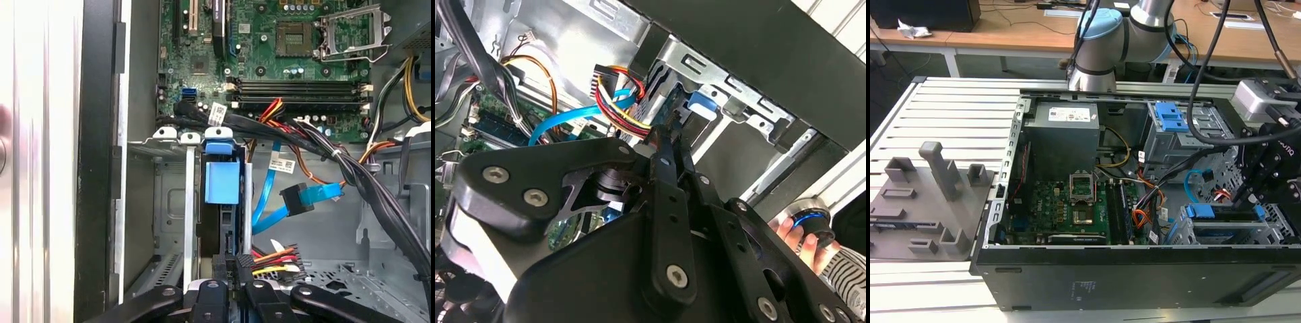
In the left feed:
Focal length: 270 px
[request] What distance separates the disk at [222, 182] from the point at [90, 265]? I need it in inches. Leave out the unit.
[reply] 3.6
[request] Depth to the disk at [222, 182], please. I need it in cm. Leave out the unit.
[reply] 16.8
